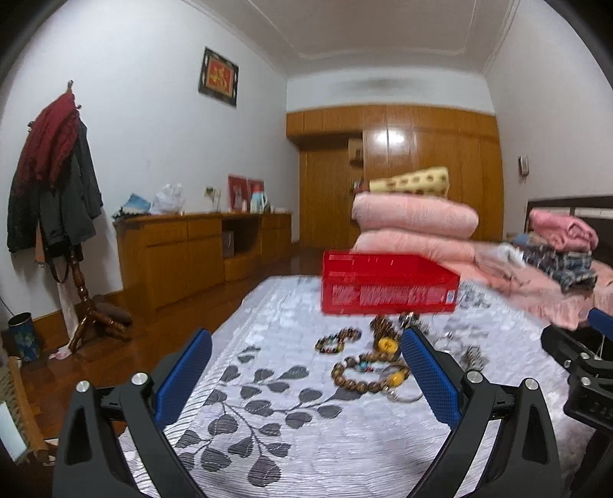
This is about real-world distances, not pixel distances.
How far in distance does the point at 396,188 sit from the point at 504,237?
2937mm

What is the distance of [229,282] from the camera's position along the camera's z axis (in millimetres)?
2036

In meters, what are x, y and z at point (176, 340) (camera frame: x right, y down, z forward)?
(-0.730, 0.444, 1.116)

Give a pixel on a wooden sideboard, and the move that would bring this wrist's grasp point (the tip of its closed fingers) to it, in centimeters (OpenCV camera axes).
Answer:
(184, 252), offset (-87.9, -9.3, 139.6)

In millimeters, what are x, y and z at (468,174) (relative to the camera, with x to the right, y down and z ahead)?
(2418, -1295, 2730)

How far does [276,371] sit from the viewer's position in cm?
22.5

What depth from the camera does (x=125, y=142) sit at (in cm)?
125.0

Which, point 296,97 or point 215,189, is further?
point 296,97

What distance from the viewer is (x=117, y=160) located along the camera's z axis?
48.05 inches

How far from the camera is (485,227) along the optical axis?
276.8 centimetres

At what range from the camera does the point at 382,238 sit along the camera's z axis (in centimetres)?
110.0

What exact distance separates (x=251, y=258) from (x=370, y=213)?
1.461 metres

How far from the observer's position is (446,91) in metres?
2.557

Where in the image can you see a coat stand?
(80,281)

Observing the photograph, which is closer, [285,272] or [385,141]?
[285,272]

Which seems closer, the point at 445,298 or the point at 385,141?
the point at 445,298

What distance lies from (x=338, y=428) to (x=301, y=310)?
0.246 metres

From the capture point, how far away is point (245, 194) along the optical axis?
9.319ft

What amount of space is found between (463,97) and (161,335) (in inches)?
187.71
